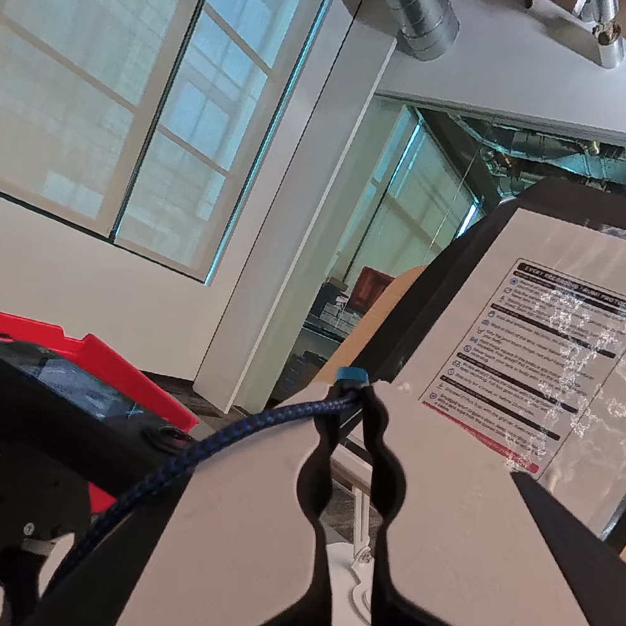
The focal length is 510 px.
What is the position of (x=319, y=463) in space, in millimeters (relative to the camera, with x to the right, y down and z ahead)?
(2, 32, 101)

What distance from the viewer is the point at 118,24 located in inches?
116.47

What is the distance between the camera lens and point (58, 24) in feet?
9.111

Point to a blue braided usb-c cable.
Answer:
(212,441)

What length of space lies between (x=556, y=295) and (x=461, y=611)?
0.438 meters

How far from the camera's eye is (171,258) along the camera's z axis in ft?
11.491

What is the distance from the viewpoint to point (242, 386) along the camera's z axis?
3.890 metres

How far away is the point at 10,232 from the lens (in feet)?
9.118

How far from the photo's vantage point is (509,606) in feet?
0.201

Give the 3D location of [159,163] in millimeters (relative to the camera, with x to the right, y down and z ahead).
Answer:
(-858, -797, 3287)

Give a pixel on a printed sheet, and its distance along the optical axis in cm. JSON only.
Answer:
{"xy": [571, 356], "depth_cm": 40.9}

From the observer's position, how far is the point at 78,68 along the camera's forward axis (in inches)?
113.29

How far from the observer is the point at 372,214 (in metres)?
4.766
